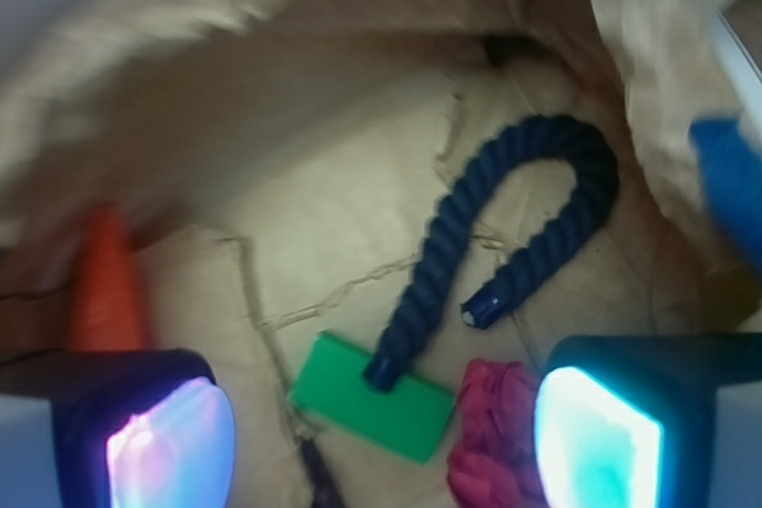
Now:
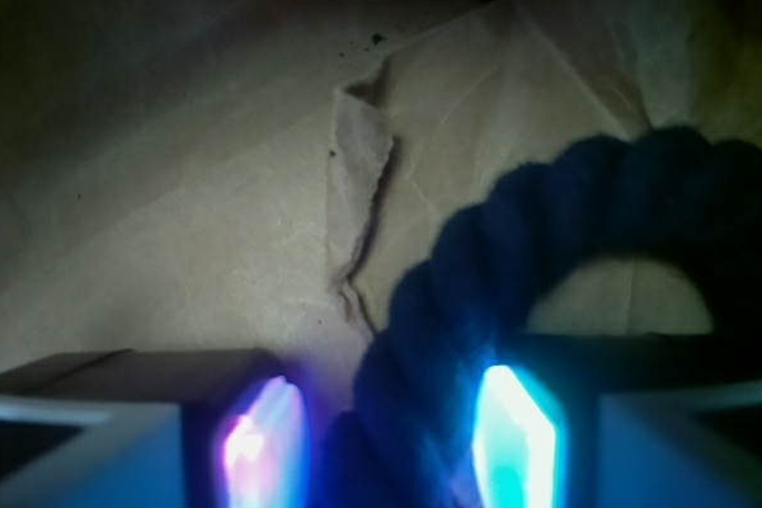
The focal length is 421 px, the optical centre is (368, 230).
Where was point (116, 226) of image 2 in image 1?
[351, 142]
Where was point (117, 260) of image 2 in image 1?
[351, 154]
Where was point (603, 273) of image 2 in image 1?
[525, 172]
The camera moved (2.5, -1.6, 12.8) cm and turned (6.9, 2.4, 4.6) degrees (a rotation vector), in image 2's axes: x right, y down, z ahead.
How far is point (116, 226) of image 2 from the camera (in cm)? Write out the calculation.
Match in image 1: (351, 142)
Lens distortion: small
With the camera's turn undone = (351, 142) rotated by (-6.9, -2.4, -4.6) degrees = (329, 196)
Disparity in x = 329 - 116 = 213 px
Pixels from centre = 329 - 368 = -39 px
Depth = (focal length × move right - pixels from centre × move ahead) / disparity = (421 × 2.5 - (-39) × 12.8) / 213 = (1052.5 - (-499.2)) / 213 = 1551.7 / 213 = 7.3 cm
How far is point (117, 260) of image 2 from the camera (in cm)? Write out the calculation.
Match in image 1: (351, 154)
Lens distortion: small
With the camera's turn undone = (351, 154) rotated by (-6.9, -2.4, -4.6) degrees = (330, 208)
Disparity in x = 330 - 117 = 213 px
Pixels from centre = 330 - 368 = -38 px
Depth = (focal length × move right - pixels from centre × move ahead) / disparity = (421 × 2.5 - (-38) × 12.8) / 213 = (1052.5 - (-486.4)) / 213 = 1538.9 / 213 = 7.2 cm
